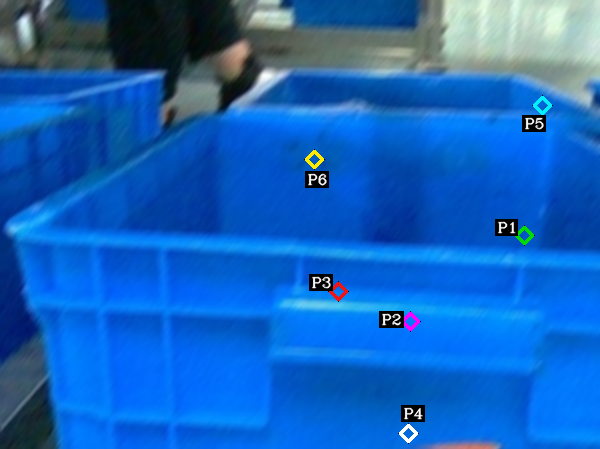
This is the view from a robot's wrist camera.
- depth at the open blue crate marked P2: 30.0 cm.
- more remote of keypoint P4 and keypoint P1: Keypoint P1.
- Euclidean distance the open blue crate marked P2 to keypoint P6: 43.0 cm.
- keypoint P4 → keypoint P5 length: 69.4 cm.
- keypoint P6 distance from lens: 71.9 cm.
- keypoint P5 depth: 94.3 cm.
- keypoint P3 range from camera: 30.7 cm.
